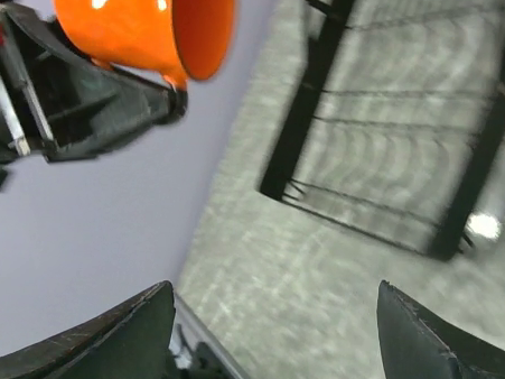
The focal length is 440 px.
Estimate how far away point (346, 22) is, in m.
0.575
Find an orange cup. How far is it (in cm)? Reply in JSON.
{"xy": [166, 22], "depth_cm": 24.6}
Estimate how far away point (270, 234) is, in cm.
66.7
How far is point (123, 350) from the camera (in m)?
0.106
